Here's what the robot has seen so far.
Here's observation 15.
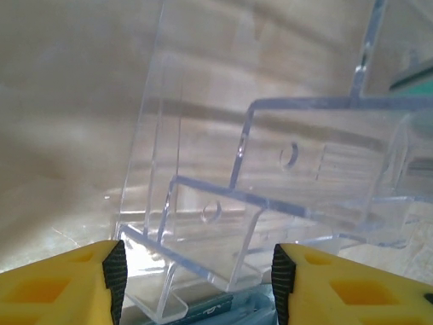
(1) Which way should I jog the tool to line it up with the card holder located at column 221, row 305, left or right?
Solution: For the card holder located at column 221, row 305, it's right.
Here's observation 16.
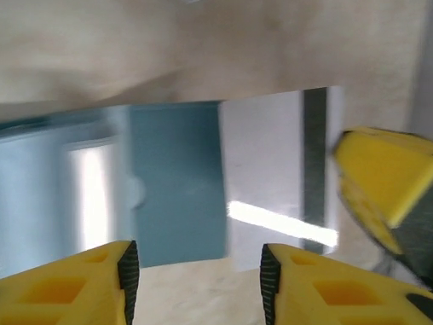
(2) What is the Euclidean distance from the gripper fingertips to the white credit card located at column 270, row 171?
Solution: Approximately 6.7cm.
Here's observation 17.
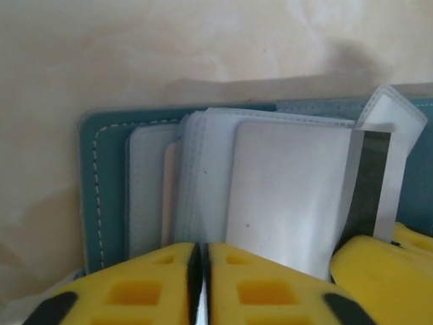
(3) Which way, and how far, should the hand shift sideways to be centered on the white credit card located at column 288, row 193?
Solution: 2.5cm to the right, approximately.
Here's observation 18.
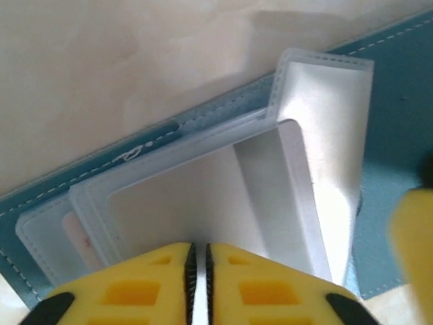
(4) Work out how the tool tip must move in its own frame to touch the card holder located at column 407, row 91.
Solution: Move 6.4cm to the right, 3.9cm up and 3.0cm forward.
